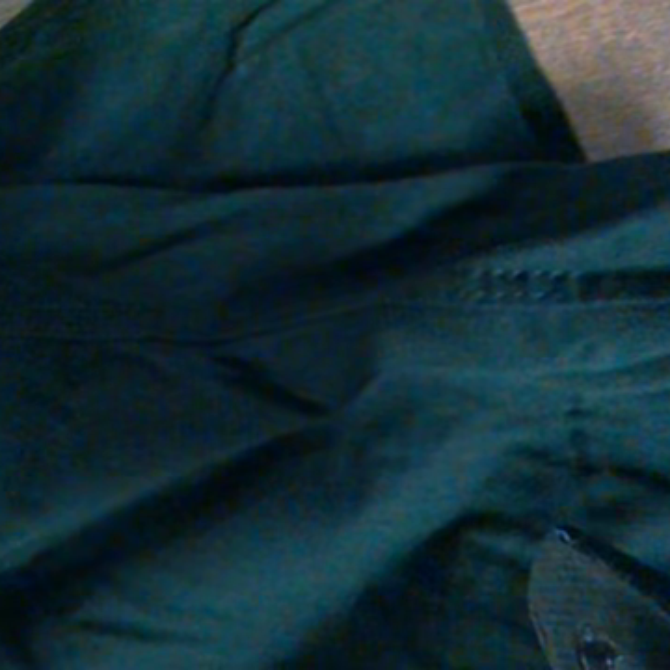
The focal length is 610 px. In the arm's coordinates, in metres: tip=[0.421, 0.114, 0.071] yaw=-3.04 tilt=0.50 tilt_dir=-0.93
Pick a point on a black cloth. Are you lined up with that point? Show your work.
Black cloth: at (194, 296)
Where the gripper would land: (330, 454)
Offset right in the picture ≈ -0.042 m
Offset up in the picture ≈ 0.045 m
Picture right, in the arm's axes = (cos(yaw), sin(yaw)) = (cos(-3.04), sin(-3.04)) = (-0.995, -0.101)
Picture up, in the arm's axes = (-sin(yaw), cos(yaw)) = (0.101, -0.995)
Move = offset right * picture right + offset up * picture up = -0.042 * (-0.995, -0.101) + 0.045 * (0.101, -0.995) = (0.046, -0.041) m
New position = tip + move = (0.421, 0.114) + (0.046, -0.041) = (0.467, 0.073) m
Distance to move = sqrt(0.046^2 + (-0.041)^2) = 0.062 m
Lined up (within 0.02 m)? 0.062 >= 0.02, so no
